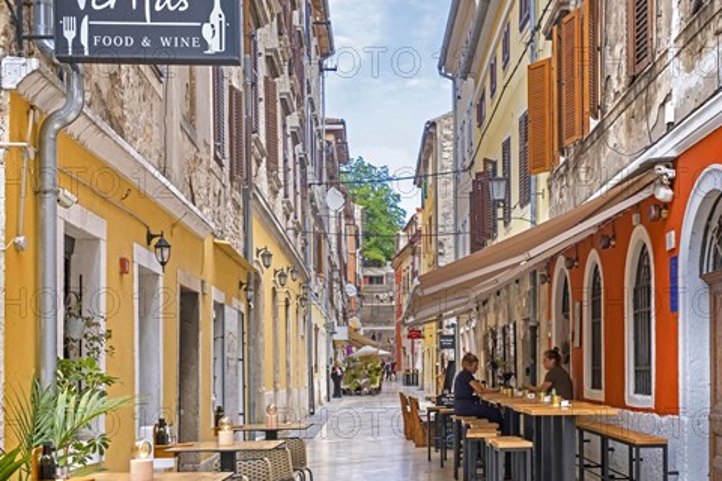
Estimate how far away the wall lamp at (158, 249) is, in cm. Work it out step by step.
Endpoints: (148, 228), (168, 262)
Real span ≈ 36.3 cm
Span in the image = sqrt((168 - 148)^2 + (262 - 228)^2) = 39 px
Focal length ≈ 1150 px
Distance = focal length * real span / span in the image = 1150 * 36.3 / 39 = 1070.4 cm
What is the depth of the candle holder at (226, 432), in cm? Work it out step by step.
Endpoints: (225, 415), (225, 445)
Real span ≈ 25.0 cm
Span in the image = 445 - 415 = 30 px
Distance = focal length * real span / span in the image = 1150 * 25.0 / 30 = 958.3 cm
